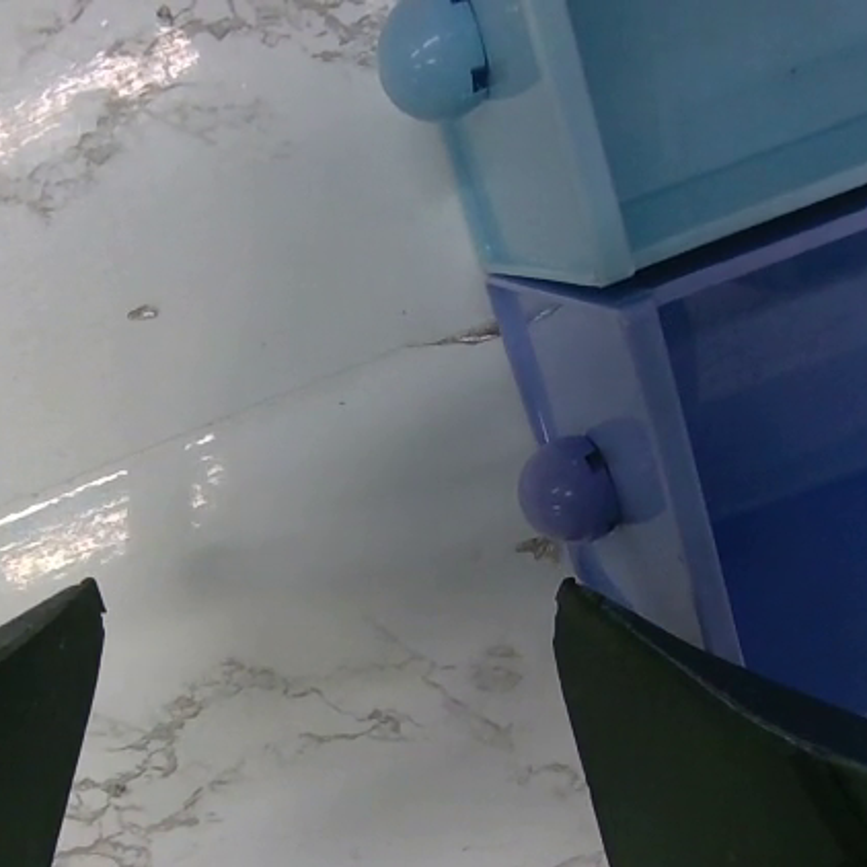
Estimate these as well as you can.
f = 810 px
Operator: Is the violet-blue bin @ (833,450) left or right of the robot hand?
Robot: right
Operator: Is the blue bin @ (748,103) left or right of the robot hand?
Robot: right
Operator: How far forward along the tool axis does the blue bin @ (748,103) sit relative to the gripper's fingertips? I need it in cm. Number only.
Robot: 8.0
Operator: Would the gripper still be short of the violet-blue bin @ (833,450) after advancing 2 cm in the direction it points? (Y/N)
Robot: Y
